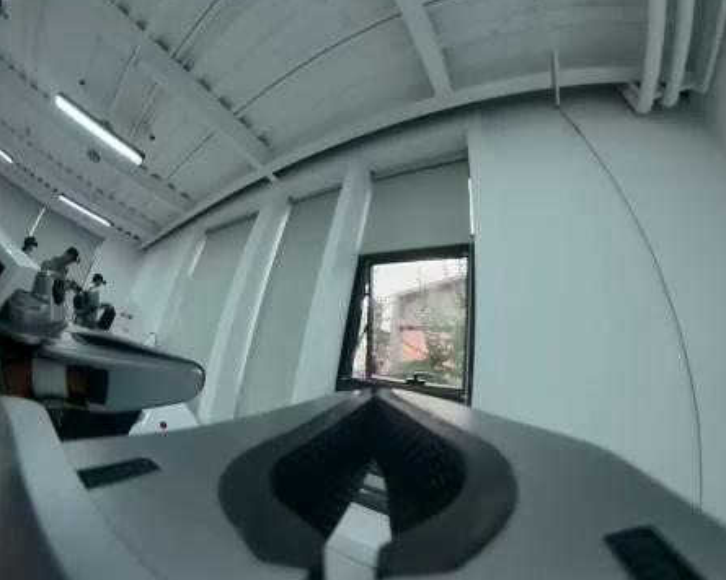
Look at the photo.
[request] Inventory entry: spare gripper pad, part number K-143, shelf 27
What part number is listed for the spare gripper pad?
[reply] The part number listed is K-143.
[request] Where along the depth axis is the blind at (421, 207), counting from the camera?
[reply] 1.48 metres.
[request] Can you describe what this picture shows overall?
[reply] It shows a bright indoor room with white walls, pale blinds and a white ceiling with beams, seen through a wide-angle lens from behind a grey gripper. A dark-framed window looks out on greenery and a building. At the left are a rounded grey piece of equipment and some people in dark headgear in the background.
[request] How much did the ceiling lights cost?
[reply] The photo can't tell me that.
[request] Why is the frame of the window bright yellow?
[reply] It isn't yellow; the frame is black.
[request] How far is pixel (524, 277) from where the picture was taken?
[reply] Somewhere near 0.84 metres.
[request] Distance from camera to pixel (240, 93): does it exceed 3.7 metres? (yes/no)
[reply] No
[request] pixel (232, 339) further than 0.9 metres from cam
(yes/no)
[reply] Yes
